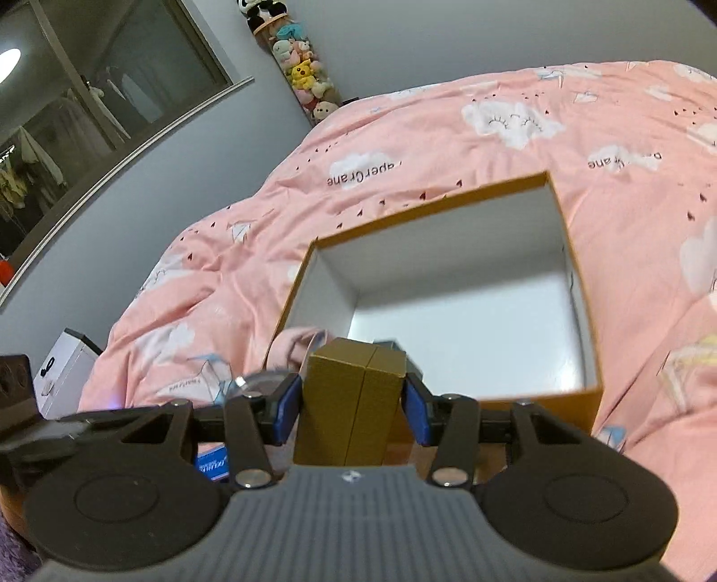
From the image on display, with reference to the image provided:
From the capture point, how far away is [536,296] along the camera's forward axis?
0.323m

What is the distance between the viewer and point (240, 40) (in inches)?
59.72

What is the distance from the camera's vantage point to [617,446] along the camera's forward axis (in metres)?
0.163

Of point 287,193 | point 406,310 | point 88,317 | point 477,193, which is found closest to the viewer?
point 477,193

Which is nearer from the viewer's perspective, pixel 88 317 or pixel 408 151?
pixel 408 151

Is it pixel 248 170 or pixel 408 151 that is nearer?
pixel 408 151

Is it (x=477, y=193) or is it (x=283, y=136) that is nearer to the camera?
(x=477, y=193)

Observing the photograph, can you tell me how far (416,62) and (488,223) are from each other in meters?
1.758

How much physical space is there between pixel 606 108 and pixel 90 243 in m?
1.866

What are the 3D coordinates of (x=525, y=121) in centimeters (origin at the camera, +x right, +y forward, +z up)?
(36.8, 56.4, 39.1)

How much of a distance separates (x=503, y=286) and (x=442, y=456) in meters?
0.332

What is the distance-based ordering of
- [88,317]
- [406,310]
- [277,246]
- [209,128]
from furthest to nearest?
[209,128] > [88,317] > [277,246] > [406,310]

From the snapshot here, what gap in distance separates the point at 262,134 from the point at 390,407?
2.035 m

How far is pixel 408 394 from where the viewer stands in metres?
0.118

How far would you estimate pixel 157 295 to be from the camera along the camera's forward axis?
0.577 m

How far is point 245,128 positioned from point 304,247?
155.7cm

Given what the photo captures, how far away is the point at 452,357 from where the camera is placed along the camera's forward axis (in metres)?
0.347

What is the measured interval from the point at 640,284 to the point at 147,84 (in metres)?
2.198

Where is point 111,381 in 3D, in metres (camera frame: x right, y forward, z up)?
(-0.399, 0.435, -0.127)

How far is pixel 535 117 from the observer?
22.20 inches

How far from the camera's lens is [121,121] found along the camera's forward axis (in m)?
1.269

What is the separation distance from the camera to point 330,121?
1.115 meters

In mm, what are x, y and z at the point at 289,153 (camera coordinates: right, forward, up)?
(-403, 1930, 956)
